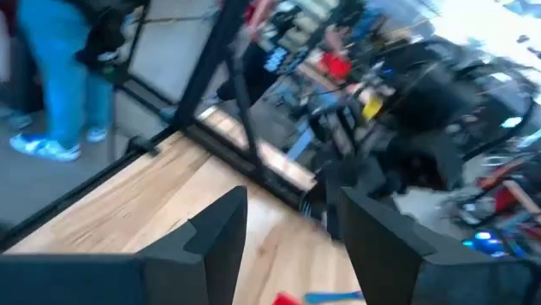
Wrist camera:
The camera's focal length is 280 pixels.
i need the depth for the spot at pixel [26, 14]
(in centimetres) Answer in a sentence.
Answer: The spot at pixel [26, 14] sits 104.5 cm from the camera.
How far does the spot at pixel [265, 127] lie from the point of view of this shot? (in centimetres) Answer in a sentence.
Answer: The spot at pixel [265, 127] has a depth from the camera of 280.3 cm.
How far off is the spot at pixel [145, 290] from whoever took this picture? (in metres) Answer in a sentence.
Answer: Seen from the camera, the spot at pixel [145, 290] lies at a depth of 0.035 m.
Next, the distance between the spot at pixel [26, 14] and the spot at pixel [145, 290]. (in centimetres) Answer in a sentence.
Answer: In the real scene, the spot at pixel [26, 14] and the spot at pixel [145, 290] are separated by 146.8 cm, point to point.
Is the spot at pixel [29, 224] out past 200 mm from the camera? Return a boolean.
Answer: True
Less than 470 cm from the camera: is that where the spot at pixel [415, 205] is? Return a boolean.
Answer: True
